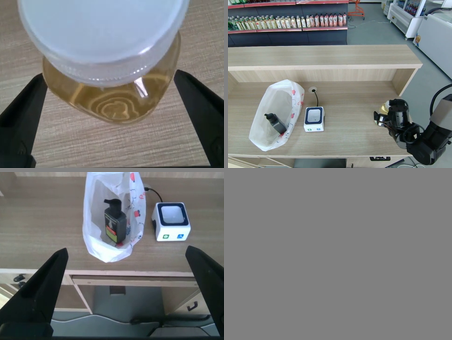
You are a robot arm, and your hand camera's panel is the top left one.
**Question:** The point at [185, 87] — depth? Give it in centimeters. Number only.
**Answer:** 11

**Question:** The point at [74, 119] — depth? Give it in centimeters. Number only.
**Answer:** 21

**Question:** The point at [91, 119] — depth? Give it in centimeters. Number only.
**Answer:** 20

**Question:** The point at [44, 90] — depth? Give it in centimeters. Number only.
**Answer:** 11

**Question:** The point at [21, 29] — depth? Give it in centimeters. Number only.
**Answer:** 23

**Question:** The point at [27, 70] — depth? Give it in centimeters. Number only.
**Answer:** 22

